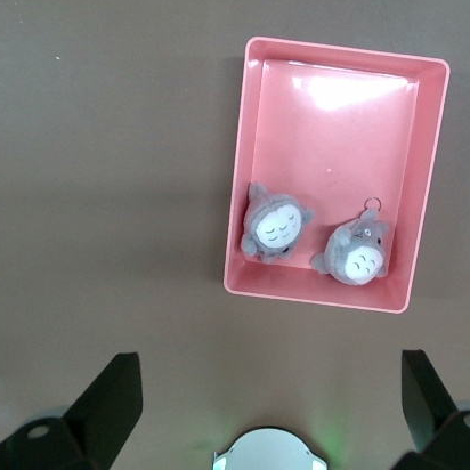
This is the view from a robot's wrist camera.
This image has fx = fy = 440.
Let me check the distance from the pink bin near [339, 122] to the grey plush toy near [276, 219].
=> 16.5 centimeters
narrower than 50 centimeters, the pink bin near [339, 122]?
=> Yes
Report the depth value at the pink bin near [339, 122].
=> 62.5 centimeters
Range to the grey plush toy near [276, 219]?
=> 59.0 centimeters
